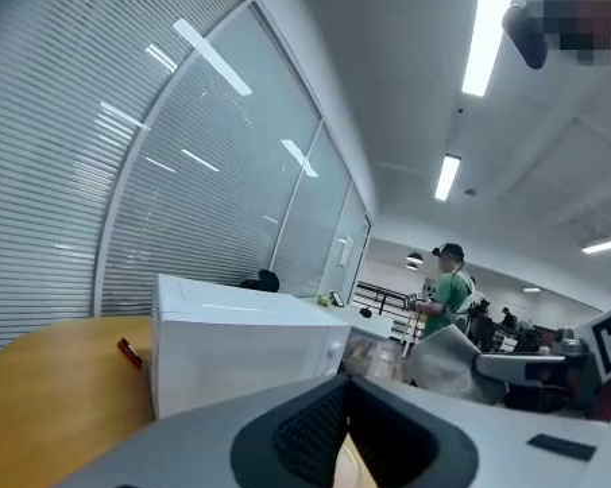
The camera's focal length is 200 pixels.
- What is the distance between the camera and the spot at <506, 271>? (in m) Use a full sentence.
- From where the picture was taken, the spot at <506, 271> is about 3.15 metres away.
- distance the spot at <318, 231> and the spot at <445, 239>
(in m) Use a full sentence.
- Measured point to point, the spot at <318, 231> and the spot at <445, 239> are 3.39 metres apart.
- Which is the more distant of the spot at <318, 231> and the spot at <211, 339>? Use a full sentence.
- Of the spot at <318, 231> and the spot at <211, 339>, the one with the larger depth is the spot at <318, 231>.
